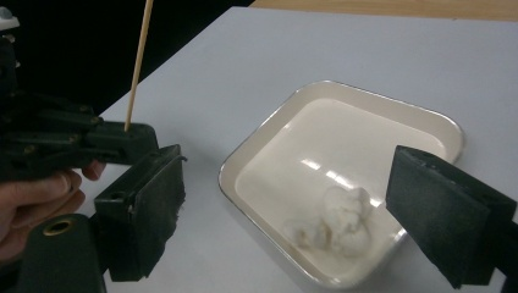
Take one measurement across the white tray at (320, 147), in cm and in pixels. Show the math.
Physical span ≈ 15.1 cm
Opposite edges: (273, 242), (409, 105)
Span in the image = √((409 − 273)² + (242 − 105)²) = 193 px
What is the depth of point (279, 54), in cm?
36.2
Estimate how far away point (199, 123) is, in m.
0.331
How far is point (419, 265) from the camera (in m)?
0.158
